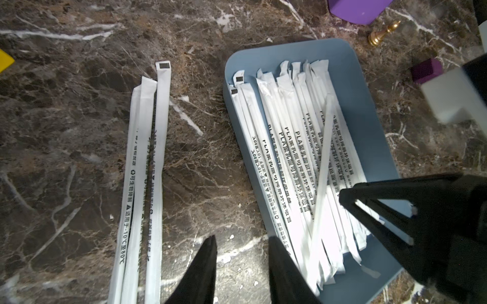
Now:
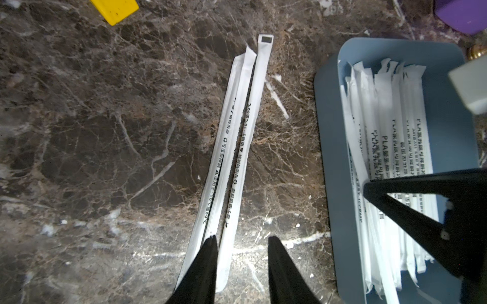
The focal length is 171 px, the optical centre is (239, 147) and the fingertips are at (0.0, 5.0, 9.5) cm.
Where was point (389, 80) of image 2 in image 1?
[295, 80]
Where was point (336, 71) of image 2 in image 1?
[226, 84]
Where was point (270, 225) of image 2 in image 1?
[201, 244]
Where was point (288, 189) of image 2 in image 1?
[215, 204]
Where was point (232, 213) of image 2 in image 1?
[153, 244]
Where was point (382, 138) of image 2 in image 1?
[295, 134]
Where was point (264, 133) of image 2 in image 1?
[179, 154]
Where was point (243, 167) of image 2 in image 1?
[158, 194]
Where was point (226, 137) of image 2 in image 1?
[134, 168]
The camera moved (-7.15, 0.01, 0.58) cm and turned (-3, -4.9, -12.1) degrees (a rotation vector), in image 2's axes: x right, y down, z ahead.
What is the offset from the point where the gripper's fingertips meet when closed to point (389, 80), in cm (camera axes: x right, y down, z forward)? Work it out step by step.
Same point in image 1: (295, 80)
Lens distortion: small
With the camera's turn undone = (295, 80) rotated by (3, 4.9, 12.1) degrees = (328, 83)
Disparity in x = 328 - 389 = -61 px
Pixels from centre = 328 - 239 = 89 px
Depth = (focal length * move right - pixels from centre * move ahead) / disparity = (171 * (-7.15) - 89 * 0.58) / (-61) = (-1222.65 - 51.62) / (-61) = -1274.27 / (-61) = 20.9 cm
Right of the camera ~ 18.6 cm
Down from the camera ~ -7.6 cm
From the fingertips = (right, down, depth) - fingertips = (18.6, -7.6, 20.9) - (0.0, 5.0, 9.5) = (18.6, -12.6, 11.4) cm
If I closed now, would that point be between the fingertips? no
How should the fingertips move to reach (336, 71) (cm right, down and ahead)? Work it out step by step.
Same point in image 1: (226, 84)
Lens distortion: small
With the camera's turn undone = (226, 84) rotated by (3, 4.9, 12.1) degrees = (255, 74)
Disparity in x = 255 - 336 = -81 px
Pixels from centre = 255 - 239 = 16 px
Depth = (focal length * move right - pixels from centre * move ahead) / disparity = (171 * (-7.15) - 16 * 0.58) / (-81) = (-1222.65 - 9.28) / (-81) = -1231.93 / (-81) = 15.2 cm
Right of the camera ~ 8.7 cm
Down from the camera ~ -6.4 cm
From the fingertips = (right, down, depth) - fingertips = (8.7, -6.4, 15.2) - (0.0, 5.0, 9.5) = (8.7, -11.4, 5.7) cm
If I closed now, would that point be between the fingertips? no
